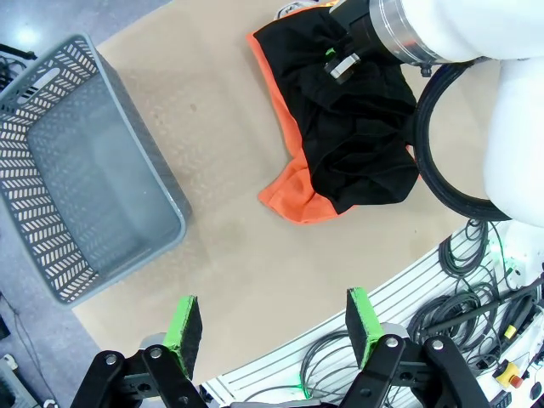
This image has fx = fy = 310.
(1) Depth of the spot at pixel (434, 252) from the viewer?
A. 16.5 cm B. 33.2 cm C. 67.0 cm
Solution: C
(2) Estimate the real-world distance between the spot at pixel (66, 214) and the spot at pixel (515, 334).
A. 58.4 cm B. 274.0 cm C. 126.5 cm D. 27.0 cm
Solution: C
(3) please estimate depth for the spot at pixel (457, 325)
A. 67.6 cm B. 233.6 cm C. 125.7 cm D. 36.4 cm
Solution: A
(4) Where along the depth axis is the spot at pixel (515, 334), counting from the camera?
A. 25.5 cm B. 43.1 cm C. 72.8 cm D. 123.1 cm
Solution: C
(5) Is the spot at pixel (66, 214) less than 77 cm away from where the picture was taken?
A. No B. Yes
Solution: B
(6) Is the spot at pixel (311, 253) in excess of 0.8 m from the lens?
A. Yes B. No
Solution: B
